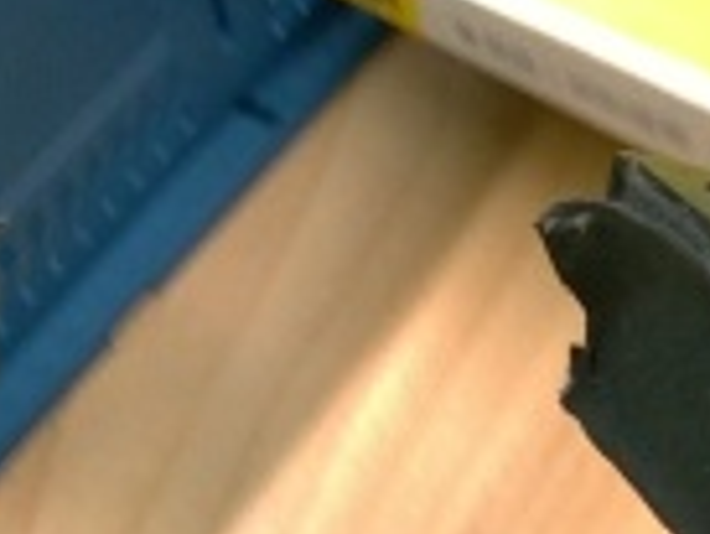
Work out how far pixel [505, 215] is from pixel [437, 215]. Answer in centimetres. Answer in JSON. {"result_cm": 1.1}
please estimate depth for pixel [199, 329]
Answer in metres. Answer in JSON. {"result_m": 0.178}
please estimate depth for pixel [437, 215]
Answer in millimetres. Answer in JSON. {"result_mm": 186}
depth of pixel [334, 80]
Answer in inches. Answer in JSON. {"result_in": 7.8}
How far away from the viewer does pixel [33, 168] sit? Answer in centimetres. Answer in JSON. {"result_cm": 15.6}
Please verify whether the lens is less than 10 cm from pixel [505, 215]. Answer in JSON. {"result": false}
